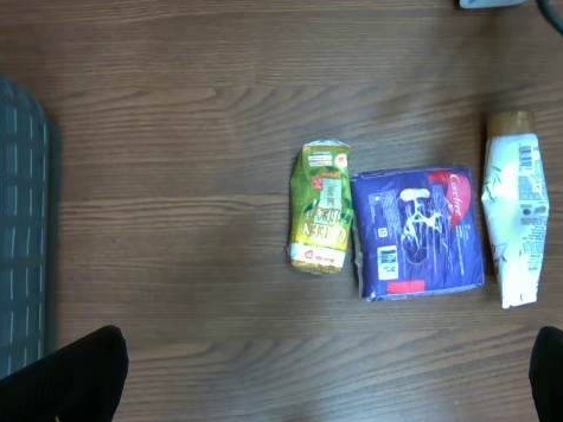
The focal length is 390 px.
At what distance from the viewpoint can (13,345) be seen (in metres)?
0.35

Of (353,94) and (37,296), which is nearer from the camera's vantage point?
(37,296)

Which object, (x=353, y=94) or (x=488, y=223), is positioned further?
(x=353, y=94)

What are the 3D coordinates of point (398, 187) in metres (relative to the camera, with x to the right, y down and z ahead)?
(0.116, -0.023, 0.371)

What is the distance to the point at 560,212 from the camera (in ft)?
1.36

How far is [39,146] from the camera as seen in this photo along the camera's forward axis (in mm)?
400

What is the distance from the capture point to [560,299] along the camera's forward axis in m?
0.41

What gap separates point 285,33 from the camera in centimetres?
44.6

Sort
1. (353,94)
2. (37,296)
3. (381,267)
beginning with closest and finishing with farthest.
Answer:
(381,267)
(37,296)
(353,94)

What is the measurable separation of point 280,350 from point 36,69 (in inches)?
16.38

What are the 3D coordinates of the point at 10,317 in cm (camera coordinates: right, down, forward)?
(-22.9, 9.0, 35.0)

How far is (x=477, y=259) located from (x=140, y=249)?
0.36 metres

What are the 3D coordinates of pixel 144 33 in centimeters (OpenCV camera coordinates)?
(-15.5, -20.2, 45.5)

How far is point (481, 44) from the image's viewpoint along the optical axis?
432mm

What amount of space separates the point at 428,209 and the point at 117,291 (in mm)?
342

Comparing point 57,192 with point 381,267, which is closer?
point 381,267

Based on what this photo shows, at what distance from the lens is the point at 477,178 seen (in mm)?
423

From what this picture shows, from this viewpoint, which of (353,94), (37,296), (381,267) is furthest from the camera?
(353,94)

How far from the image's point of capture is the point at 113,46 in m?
0.46

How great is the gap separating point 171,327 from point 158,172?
0.17 metres

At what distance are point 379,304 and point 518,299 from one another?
147mm

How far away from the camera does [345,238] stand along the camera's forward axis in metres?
0.39

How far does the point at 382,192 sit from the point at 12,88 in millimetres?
351
